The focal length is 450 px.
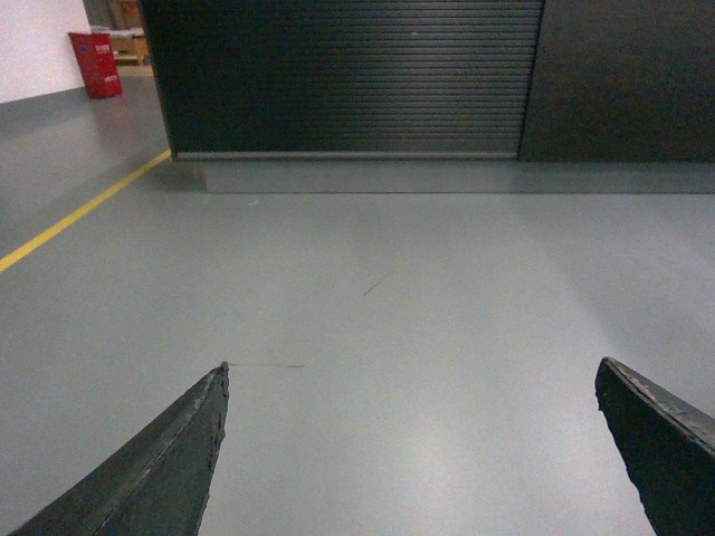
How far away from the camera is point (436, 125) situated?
5.301ft

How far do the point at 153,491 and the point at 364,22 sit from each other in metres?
1.641

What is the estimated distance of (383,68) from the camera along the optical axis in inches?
60.24

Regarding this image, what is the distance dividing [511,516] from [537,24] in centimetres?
144.6

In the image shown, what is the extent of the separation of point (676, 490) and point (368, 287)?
1155 mm

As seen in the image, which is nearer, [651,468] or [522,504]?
[651,468]

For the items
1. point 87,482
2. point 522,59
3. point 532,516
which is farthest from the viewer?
point 522,59

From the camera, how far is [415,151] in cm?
166.2

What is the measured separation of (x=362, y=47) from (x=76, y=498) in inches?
64.71

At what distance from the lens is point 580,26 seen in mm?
1427

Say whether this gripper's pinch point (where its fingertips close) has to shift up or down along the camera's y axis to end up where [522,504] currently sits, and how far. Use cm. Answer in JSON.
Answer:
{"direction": "down", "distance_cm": 33.1}

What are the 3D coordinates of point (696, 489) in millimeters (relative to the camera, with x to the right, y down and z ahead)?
(52, 34, 71)

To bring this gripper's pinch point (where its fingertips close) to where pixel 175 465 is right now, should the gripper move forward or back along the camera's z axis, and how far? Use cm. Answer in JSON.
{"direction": "back", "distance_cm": 2.3}

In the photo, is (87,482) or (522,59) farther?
(522,59)

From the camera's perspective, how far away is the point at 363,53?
1.509 m

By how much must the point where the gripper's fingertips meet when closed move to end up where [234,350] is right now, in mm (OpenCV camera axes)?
(-305, 144, 910)

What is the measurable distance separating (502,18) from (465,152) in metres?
0.439

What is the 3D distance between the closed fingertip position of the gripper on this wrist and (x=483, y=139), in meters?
1.671

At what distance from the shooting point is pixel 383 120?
1612 mm

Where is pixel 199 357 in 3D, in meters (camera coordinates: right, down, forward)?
(-0.367, 0.181, 0.990)

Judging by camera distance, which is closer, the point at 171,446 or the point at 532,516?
the point at 171,446

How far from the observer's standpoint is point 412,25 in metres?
1.461

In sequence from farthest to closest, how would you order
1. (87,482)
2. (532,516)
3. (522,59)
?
1. (522,59)
2. (532,516)
3. (87,482)

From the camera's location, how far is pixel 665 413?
8.5 cm

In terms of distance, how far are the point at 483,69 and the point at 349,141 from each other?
521 millimetres

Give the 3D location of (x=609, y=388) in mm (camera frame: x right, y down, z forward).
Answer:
(52, 24, 96)

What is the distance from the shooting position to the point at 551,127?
1.587 m
